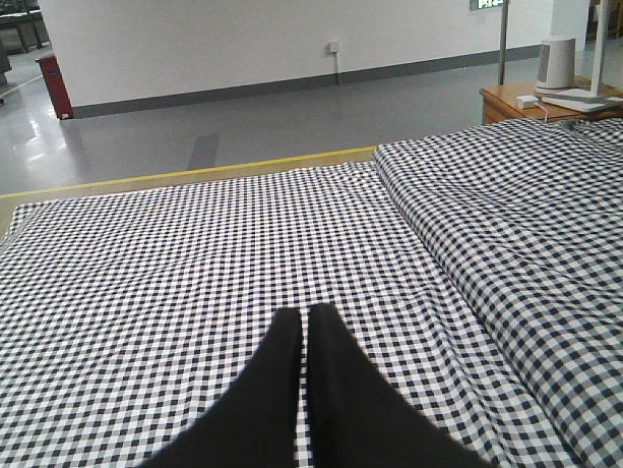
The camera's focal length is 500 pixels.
What distance is point column 38, row 158 from the camera at? -> 3.65 m
What distance is point column 548, row 437 from the camera at? -> 0.60 m
What distance is point column 34, row 328 from the camera at? -> 0.91 m
